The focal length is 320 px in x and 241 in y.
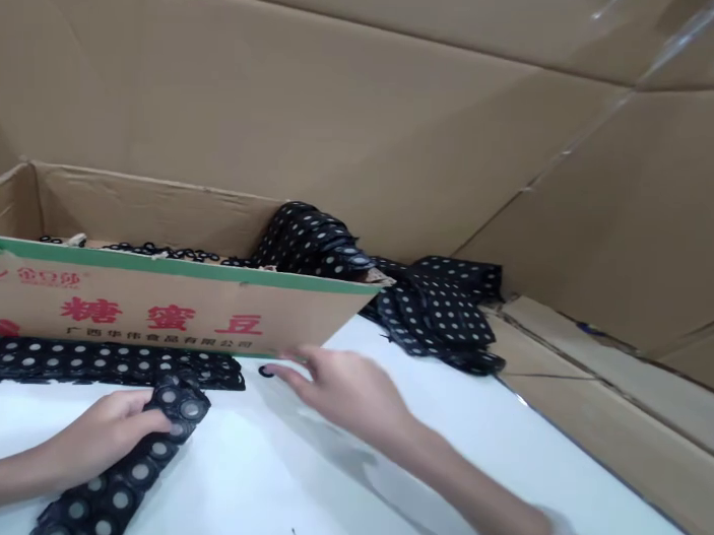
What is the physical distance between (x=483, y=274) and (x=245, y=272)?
1.845ft

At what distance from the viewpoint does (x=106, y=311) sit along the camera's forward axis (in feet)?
0.775

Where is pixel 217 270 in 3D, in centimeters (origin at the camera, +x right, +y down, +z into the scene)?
(-10.3, 0.1, 25.6)

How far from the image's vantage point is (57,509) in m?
0.132

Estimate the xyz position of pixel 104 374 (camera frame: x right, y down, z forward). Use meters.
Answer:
(-0.216, 0.136, 0.234)

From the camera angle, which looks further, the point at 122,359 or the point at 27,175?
the point at 27,175

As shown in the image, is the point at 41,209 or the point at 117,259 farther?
the point at 41,209

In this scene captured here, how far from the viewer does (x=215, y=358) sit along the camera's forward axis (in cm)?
32.9

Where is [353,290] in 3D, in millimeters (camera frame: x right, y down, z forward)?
(-2, 28, 345)

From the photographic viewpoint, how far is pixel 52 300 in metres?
0.203

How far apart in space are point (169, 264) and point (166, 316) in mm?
81

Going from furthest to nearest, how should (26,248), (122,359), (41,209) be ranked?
(41,209), (122,359), (26,248)

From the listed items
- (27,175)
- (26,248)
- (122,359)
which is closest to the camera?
(26,248)

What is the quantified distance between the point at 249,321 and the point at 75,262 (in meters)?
0.185

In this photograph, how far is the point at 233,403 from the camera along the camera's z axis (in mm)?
297

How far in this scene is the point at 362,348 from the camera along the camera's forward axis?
52.7cm

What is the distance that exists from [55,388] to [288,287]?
0.827 ft

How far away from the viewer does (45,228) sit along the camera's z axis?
0.370 m

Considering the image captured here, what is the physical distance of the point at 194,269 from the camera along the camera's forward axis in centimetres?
24.8

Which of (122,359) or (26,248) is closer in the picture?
(26,248)

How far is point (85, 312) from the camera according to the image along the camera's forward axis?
0.744 feet

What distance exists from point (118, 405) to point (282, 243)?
35.9 centimetres

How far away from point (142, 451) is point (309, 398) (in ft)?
0.473
